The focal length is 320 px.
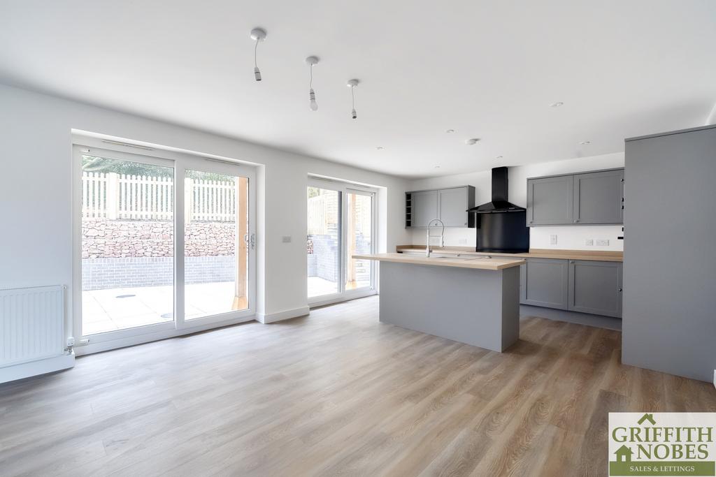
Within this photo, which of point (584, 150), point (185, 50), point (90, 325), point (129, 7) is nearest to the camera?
point (129, 7)

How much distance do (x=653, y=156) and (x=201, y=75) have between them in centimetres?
386

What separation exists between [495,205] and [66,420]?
5.78 m

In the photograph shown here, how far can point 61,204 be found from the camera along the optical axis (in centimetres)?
286

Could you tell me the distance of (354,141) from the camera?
13.5 ft

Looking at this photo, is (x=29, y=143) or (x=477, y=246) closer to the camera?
(x=29, y=143)

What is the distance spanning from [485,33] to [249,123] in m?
2.51

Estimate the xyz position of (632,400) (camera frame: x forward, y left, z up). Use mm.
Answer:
(2312, -2014, -1190)

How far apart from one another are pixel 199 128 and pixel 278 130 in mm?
901

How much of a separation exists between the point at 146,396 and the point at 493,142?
452 centimetres

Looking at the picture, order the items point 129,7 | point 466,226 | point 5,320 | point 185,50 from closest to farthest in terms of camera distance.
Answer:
point 129,7, point 185,50, point 5,320, point 466,226

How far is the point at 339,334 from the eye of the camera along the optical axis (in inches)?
152

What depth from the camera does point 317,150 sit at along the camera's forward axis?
4.55 metres

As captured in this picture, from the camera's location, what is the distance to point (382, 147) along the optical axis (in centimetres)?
438

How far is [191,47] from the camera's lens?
205 cm

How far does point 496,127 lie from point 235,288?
12.7ft

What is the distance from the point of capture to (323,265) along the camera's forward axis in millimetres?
5445

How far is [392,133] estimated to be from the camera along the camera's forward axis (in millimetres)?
3785

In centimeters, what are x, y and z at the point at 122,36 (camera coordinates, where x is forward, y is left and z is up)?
(194, 145, 124)

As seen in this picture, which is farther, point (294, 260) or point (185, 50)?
point (294, 260)

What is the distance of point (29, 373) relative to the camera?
270 cm

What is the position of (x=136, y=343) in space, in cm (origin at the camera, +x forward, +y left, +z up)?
(346, 243, -115)
